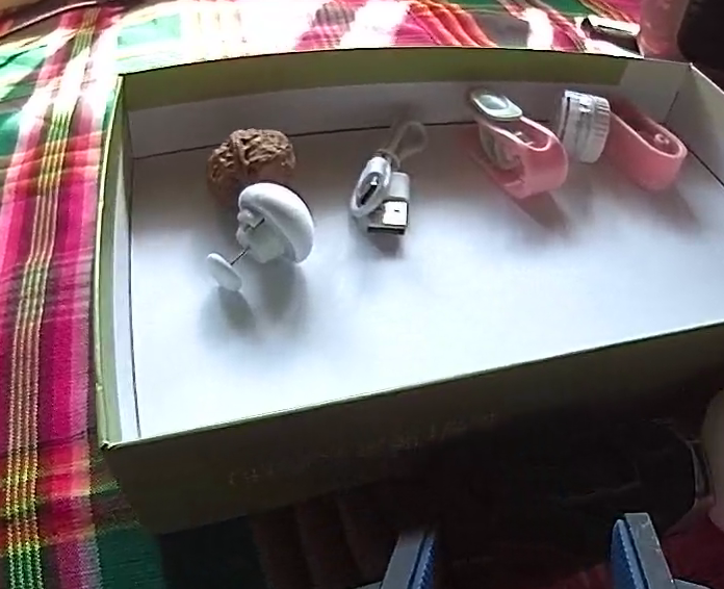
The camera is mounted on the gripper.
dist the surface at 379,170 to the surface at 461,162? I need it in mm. 49 millimeters.
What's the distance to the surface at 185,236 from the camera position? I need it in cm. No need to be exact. 19 centimeters.
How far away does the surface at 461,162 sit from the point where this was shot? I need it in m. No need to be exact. 0.23 meters.
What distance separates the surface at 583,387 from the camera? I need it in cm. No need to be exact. 14 centimeters.
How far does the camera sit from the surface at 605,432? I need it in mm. 140 millimeters.
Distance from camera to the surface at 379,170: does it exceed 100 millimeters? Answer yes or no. Yes.
